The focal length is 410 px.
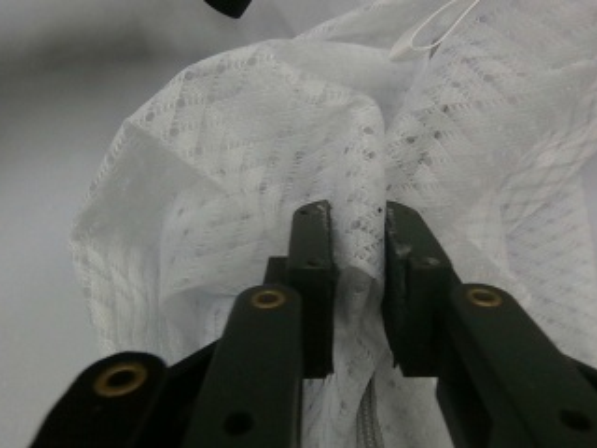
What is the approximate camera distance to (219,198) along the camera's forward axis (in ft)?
0.526

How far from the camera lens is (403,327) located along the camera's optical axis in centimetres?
7.9

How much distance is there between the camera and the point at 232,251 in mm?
149

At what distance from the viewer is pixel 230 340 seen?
6.3cm

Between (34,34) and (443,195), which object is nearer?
(443,195)

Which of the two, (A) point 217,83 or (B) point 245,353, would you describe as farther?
(A) point 217,83

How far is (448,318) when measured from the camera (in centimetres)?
7.0

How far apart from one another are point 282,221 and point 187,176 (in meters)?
0.046

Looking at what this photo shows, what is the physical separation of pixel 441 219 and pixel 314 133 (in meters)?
0.063

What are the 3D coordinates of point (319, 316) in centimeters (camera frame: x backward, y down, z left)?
(-7.9, 1.8, -0.4)

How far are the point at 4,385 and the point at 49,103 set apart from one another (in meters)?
0.194

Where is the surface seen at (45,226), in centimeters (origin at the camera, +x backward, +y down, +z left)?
(-25.0, 0.2, 14.8)

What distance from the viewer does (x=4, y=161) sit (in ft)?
0.930

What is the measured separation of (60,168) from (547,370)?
0.291 metres

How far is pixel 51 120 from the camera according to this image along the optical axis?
0.294 m

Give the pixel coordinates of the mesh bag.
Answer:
[243,187]

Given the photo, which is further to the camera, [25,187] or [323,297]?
[25,187]

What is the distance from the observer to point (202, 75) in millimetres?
160
